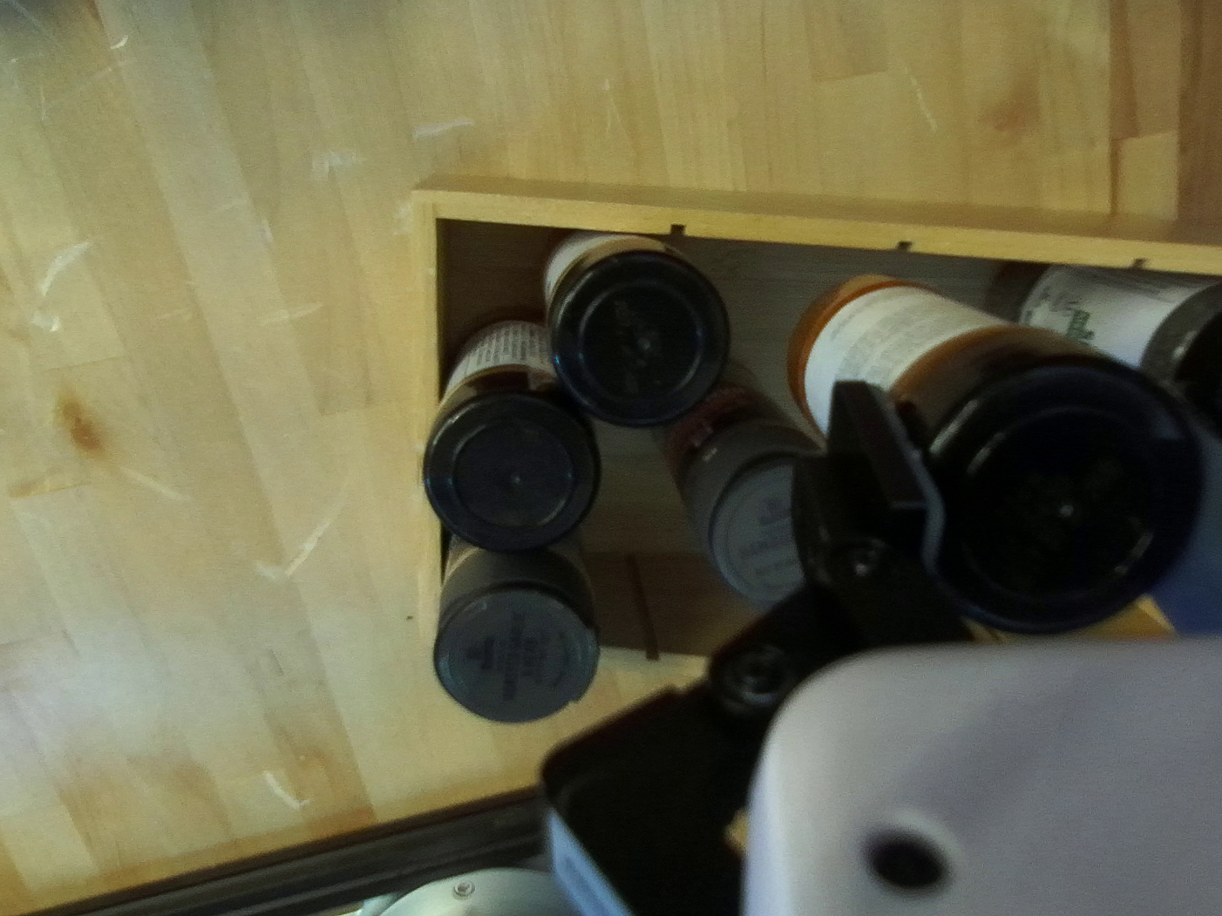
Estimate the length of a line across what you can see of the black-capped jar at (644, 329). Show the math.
Actual span ≈ 4.4 cm
Edge pixels: (549, 329), (728, 329)
Span in pixels = 728 - 549 = 179 px
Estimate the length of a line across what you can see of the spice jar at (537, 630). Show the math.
Actual span ≈ 4.0 cm
Edge pixels: (438, 630), (594, 631)
Span in pixels = √((594 - 438)² + (631 - 630)²) = 156 px
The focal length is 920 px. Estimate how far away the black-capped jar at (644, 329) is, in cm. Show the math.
Depth = focal length · actual span / span in pixels = 920 · 4.4 / 179 = 22.6 cm
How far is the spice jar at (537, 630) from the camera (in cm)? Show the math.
Depth = focal length · actual span / span in pixels = 920 · 4.0 / 156 = 23.6 cm
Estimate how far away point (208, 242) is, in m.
0.312
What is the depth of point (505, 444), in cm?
22.7
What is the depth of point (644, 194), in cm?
29.8
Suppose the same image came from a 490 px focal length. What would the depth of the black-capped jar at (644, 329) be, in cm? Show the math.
Depth = focal length · actual span / span in pixels = 490 · 4.4 / 179 = 12.0 cm
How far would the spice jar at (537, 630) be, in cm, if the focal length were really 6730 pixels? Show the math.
Depth = focal length · actual span / span in pixels = 6730 · 4.0 / 156 = 172.6 cm
